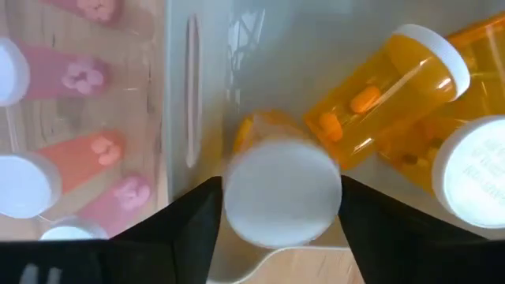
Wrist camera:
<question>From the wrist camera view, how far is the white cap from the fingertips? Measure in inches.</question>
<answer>0.8 in</answer>
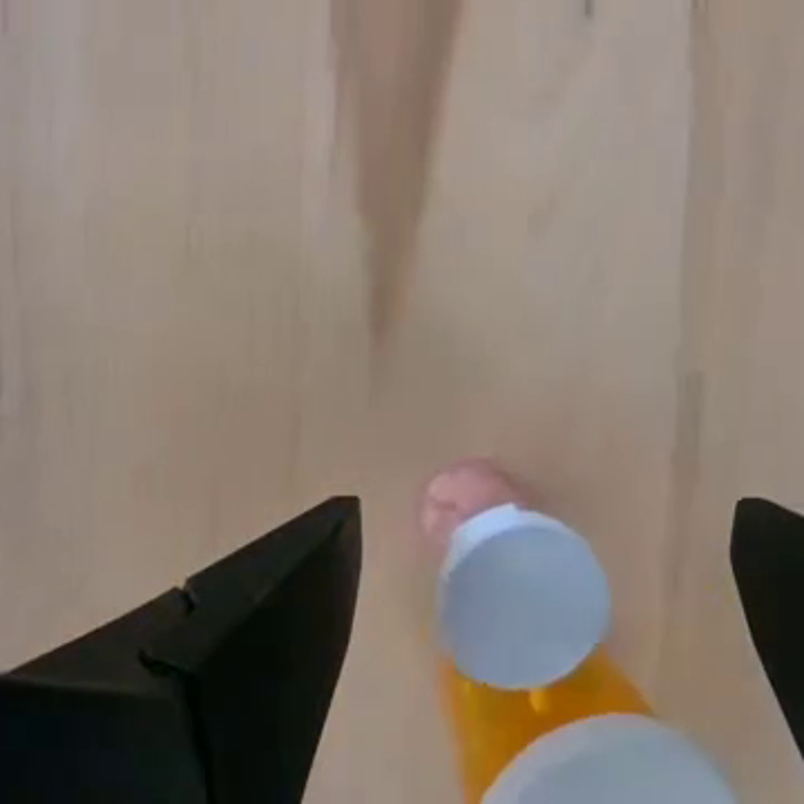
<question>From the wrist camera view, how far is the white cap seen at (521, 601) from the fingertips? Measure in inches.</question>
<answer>0.6 in</answer>
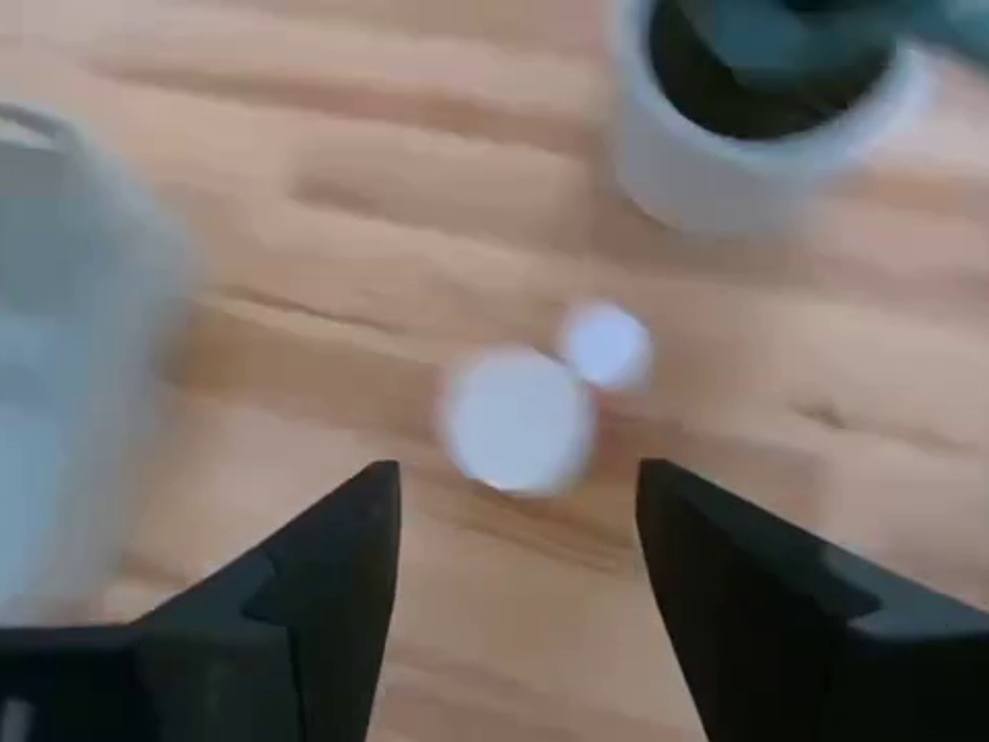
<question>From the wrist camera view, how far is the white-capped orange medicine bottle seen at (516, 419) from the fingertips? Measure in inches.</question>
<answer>4.0 in</answer>
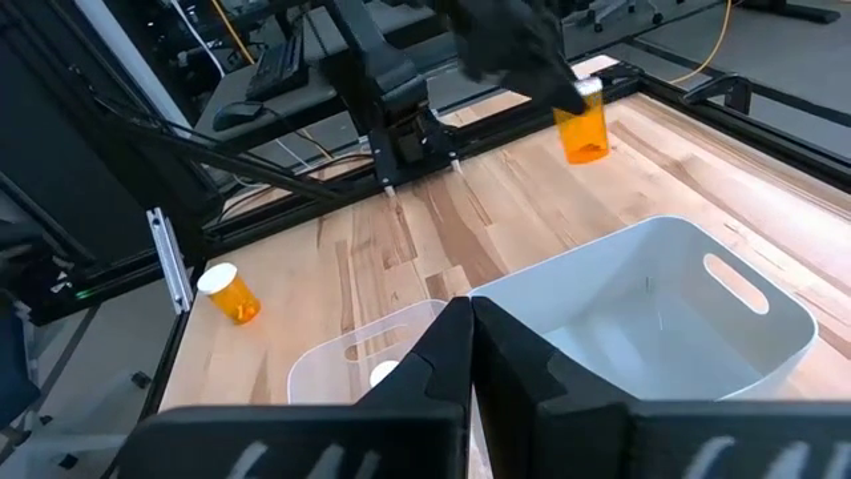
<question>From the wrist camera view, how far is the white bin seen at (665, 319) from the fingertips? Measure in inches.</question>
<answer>12.3 in</answer>
